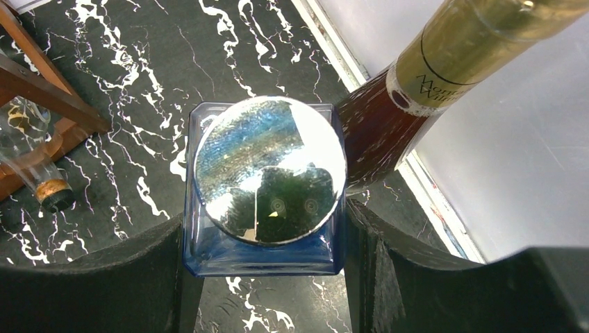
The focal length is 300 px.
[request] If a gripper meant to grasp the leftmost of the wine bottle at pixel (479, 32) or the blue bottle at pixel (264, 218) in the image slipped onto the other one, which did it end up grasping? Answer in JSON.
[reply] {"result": "the wine bottle"}
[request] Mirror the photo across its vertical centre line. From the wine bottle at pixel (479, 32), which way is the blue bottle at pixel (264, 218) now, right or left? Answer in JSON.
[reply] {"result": "right"}
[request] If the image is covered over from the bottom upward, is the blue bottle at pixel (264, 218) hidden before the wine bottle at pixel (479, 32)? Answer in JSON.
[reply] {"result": "yes"}
